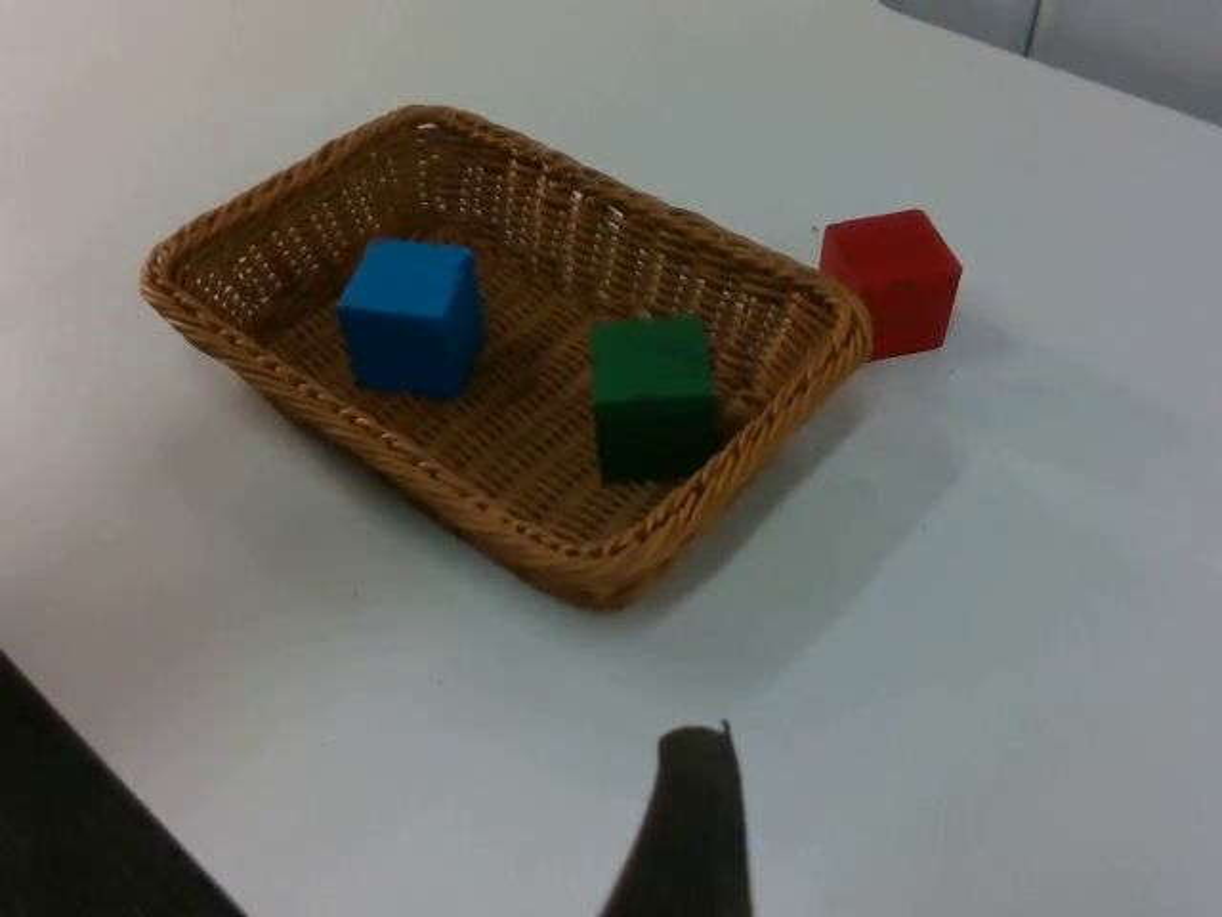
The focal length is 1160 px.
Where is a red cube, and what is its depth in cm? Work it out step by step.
Pixel: (892, 258)
Edges: (863, 218), (936, 346)
Size in pixels = √((936 - 863)² + (346 - 218)²) = 147 px
True size ≈ 7.1 cm
Depth = focal length × true size / size in pixels = 1160 × 7.1 / 147 = 56.0 cm
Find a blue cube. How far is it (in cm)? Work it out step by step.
Pixel: (409, 304)
Edges: (404, 392), (418, 243)
Size in pixels = √((418 - 404)² + (392 - 243)²) = 150 px
True size ≈ 6.8 cm
Depth = focal length × true size / size in pixels = 1160 × 6.8 / 150 = 52.6 cm
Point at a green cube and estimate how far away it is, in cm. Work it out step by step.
Pixel: (655, 400)
Edges: (650, 317), (659, 478)
Size in pixels = √((659 - 650)² + (478 - 317)²) = 161 px
True size ≈ 6.9 cm
Depth = focal length × true size / size in pixels = 1160 × 6.9 / 161 = 49.7 cm
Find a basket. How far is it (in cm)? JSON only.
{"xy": [575, 249], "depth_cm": 58.3}
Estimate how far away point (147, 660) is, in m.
0.464
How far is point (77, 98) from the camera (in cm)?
74.8
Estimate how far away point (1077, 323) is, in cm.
58.3
